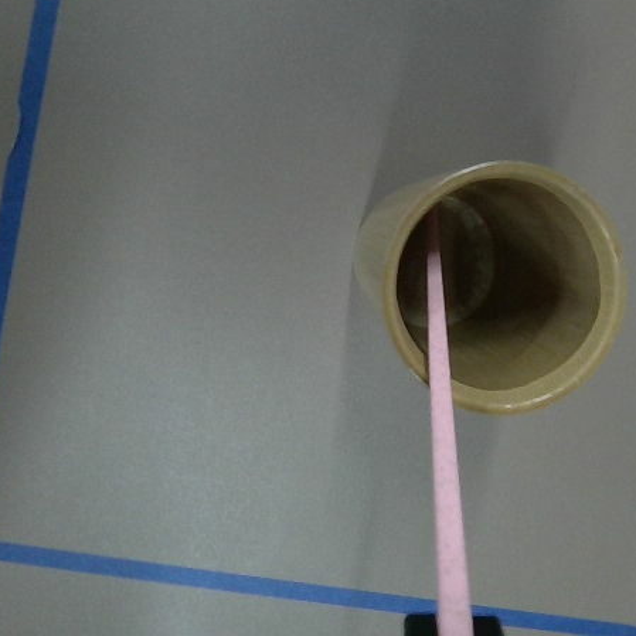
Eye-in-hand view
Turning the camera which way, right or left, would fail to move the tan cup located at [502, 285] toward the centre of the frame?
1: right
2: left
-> 2
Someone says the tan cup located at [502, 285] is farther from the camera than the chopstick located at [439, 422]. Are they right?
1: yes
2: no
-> 1
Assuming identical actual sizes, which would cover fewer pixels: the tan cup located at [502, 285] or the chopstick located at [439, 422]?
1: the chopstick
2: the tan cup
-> 2
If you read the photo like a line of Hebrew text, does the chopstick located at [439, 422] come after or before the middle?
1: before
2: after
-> 1
